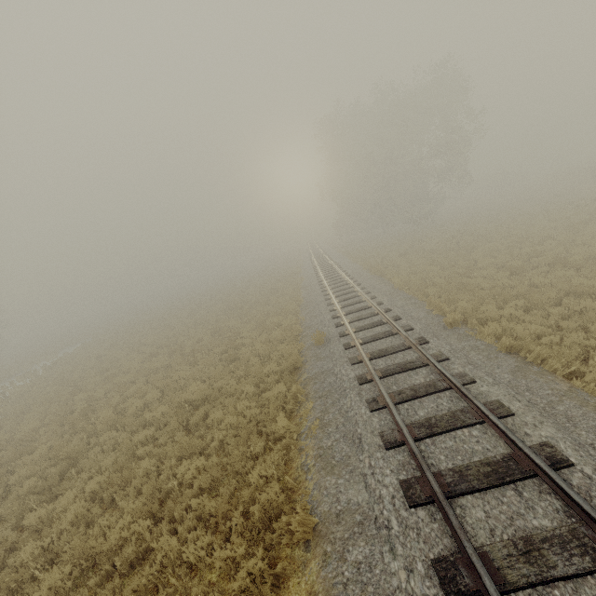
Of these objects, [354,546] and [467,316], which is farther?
[467,316]

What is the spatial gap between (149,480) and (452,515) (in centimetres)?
686

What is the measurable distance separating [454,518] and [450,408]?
261cm

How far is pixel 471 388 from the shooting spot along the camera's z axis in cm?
664

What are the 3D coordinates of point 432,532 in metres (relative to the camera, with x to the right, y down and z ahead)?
(1.87, 3.25, 4.14)

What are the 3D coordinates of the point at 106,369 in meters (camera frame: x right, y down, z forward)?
(-12.23, 4.55, 19.05)

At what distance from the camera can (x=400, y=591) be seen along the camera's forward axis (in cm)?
372

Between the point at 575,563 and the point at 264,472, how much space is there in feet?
16.5

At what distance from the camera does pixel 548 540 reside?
11.9 ft

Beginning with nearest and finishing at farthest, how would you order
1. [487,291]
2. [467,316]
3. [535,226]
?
[467,316]
[487,291]
[535,226]

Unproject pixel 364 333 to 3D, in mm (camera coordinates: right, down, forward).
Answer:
(2533, 1364, 11336)

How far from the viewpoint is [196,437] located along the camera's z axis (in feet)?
30.3

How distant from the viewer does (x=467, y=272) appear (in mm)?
15094

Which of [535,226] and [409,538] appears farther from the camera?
[535,226]

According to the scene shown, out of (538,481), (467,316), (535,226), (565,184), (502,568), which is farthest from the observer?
(565,184)

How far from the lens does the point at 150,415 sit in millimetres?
10727

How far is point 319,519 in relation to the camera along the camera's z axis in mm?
5066

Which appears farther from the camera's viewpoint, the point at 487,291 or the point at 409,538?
the point at 487,291

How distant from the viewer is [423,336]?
955cm

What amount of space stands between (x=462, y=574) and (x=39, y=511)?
943 centimetres

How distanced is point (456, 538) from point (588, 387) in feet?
14.9
